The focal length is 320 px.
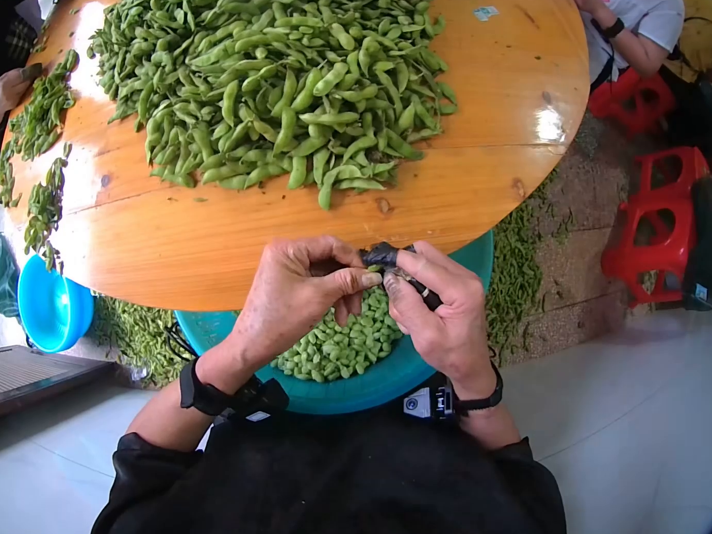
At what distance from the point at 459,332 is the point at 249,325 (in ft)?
0.51

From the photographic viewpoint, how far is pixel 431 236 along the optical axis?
1.000ft

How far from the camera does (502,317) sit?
1098 mm

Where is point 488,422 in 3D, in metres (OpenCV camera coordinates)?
(0.148, 0.170, 0.293)

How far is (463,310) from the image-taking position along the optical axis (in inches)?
8.93

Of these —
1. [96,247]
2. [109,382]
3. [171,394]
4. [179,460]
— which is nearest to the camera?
[179,460]

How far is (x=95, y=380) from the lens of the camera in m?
0.88

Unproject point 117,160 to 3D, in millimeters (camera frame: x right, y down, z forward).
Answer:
(-283, -124, 283)

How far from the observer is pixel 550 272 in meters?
1.15

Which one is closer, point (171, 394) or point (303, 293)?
point (303, 293)

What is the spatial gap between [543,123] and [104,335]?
149.4 centimetres

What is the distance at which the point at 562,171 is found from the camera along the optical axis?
1.15 metres

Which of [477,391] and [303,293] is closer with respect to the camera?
[303,293]

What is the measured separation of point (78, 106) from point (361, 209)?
17.23 inches

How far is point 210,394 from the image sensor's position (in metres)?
0.24

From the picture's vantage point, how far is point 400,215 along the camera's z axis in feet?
1.00

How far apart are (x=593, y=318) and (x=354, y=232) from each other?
1473mm

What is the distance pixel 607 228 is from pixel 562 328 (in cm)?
53.8

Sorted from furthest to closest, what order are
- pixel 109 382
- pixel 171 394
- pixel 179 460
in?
pixel 109 382 → pixel 171 394 → pixel 179 460

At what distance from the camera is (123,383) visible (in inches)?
37.14

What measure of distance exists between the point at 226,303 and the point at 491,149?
330mm

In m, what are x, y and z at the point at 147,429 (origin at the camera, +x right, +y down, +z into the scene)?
(-0.200, 0.169, 0.235)

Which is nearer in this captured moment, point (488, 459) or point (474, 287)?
point (474, 287)
